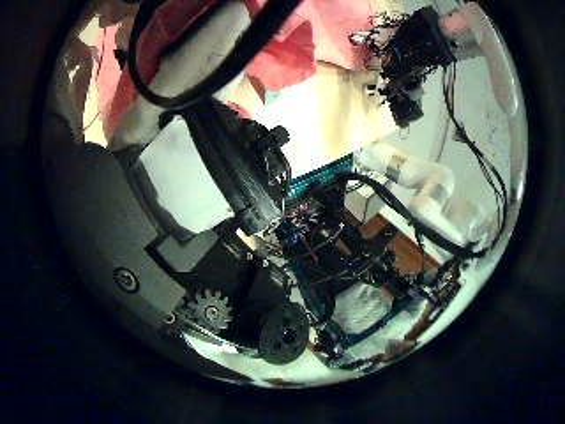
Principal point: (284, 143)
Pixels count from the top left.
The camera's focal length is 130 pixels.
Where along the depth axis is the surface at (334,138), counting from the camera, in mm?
305 millimetres.

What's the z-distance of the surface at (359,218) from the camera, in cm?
112.0 centimetres.

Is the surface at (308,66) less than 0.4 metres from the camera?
Yes.

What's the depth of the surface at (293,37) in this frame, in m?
0.179 metres.

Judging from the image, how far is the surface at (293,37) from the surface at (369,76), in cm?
23.4 centimetres.

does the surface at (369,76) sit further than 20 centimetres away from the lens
Yes.

